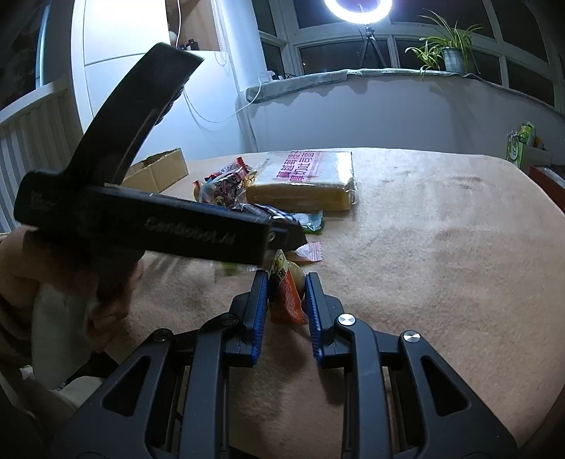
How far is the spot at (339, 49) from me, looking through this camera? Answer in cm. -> 110.7 cm
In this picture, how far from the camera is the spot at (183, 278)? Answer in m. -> 0.159 m
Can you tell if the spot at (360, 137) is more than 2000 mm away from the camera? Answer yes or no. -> No
